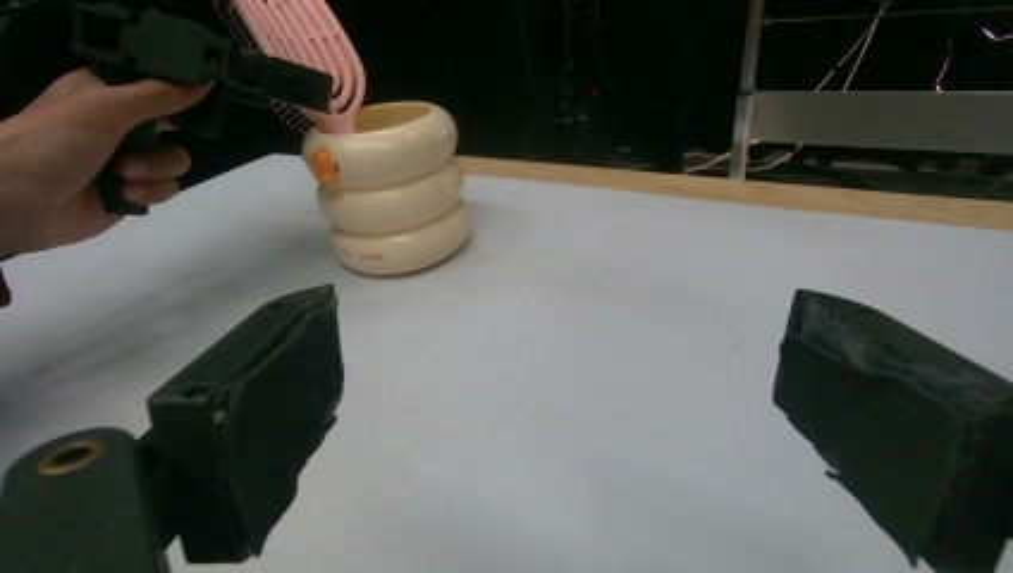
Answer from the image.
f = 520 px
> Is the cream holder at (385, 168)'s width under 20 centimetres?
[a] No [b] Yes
[b]
